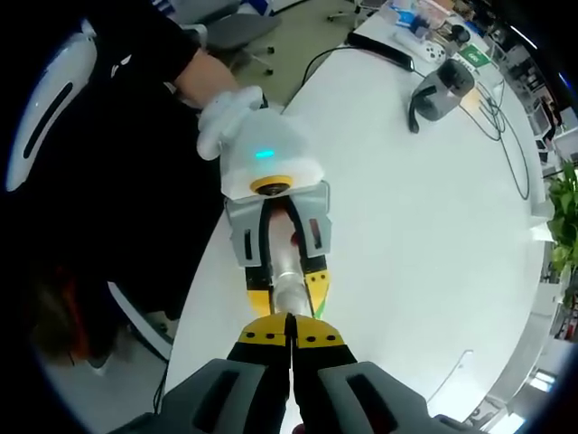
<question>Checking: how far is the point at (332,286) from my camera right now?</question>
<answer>The estimated depth of the point at (332,286) from the camera is 23.0 cm.</answer>
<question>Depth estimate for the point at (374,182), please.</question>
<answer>The distance between the lens and the point at (374,182) is 24.2 cm.</answer>
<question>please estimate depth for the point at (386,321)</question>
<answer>From the viewpoint of this photo, the point at (386,321) is 23.1 cm away.</answer>
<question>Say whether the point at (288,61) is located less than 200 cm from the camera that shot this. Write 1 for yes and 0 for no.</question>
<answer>1</answer>
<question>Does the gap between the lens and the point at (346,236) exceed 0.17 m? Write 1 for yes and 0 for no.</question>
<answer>1</answer>
